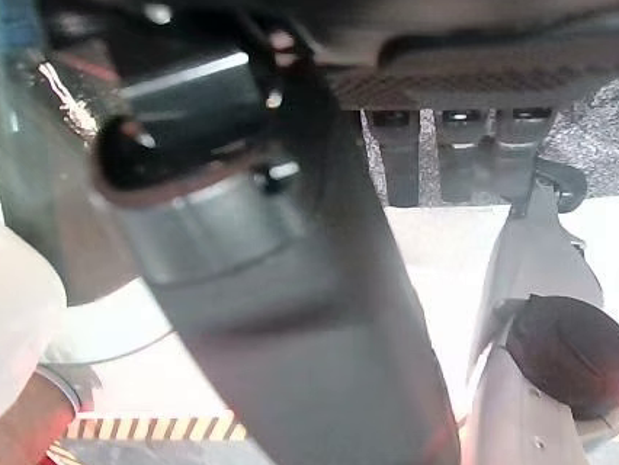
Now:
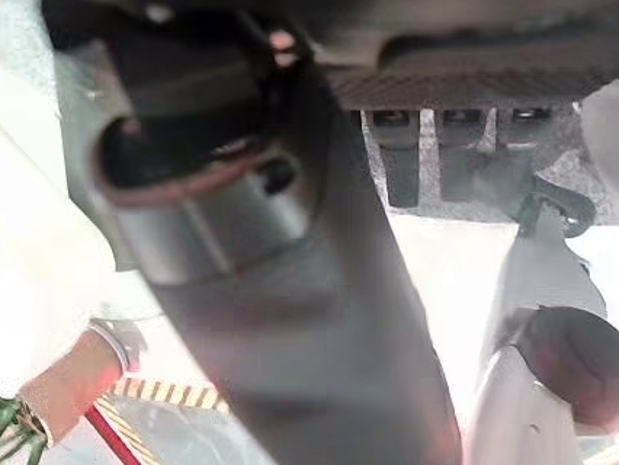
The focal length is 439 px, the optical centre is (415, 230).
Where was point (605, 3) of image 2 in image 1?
on the gripper
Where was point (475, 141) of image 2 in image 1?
on the gripper
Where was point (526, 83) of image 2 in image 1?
on the gripper
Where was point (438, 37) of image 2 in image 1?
on the gripper
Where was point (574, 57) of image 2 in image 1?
on the gripper
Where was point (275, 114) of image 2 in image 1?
on the gripper
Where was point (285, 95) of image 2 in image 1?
on the gripper
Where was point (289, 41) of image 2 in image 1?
on the gripper
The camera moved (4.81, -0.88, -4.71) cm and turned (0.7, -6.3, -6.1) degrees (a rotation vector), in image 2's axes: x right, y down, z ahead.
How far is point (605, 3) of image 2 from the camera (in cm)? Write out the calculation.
Match in image 1: it moves with the camera, so can't triangulate
Depth ≈ 5.6 cm
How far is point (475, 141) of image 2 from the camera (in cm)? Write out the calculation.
Match in image 1: it moves with the camera, so can't triangulate
Depth ≈ 12.2 cm
